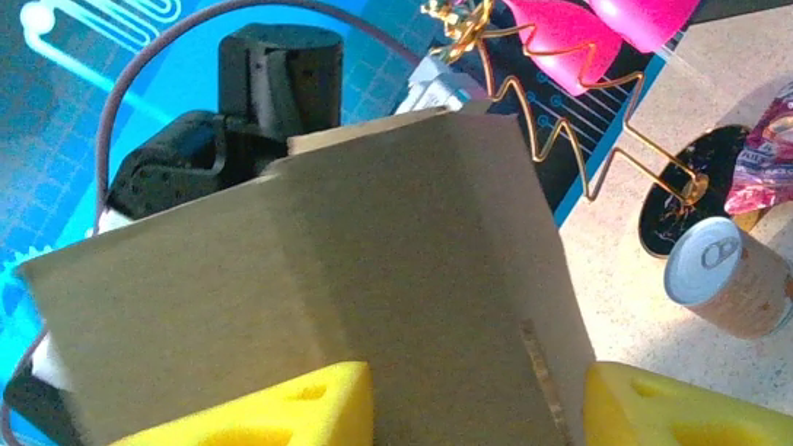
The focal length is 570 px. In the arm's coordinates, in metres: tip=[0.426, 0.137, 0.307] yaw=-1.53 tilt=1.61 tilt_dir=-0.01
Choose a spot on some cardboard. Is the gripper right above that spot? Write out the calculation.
Cardboard: pixel (397, 245)
Where the gripper would land: (477, 389)
Gap right in the picture ≈ 0.011 m (measured in the arm's xy plane; from this camera angle, the point appears left of the landing spot)
Gap up in the picture ≈ 0.007 m
Picture right, in the arm's axes = (cos(yaw), sin(yaw)) = (cos(-1.53), sin(-1.53)) = (0.041, -0.999)
Picture up, in the arm's axes = (-sin(yaw), cos(yaw)) = (0.999, 0.041)
Move = gap right · picture right + gap up · picture up = 0.011 · (0.041, -0.999) + 0.007 · (0.999, 0.041) = (0.007, -0.011) m
Goal = tip + move = (0.426, 0.137) + (0.007, -0.011) = (0.433, 0.126) m
Distance to move = √(0.007² + (-0.011)²) = 0.013 m
Lined up (within 0.02 m)? 0.013 < 0.02, so yes
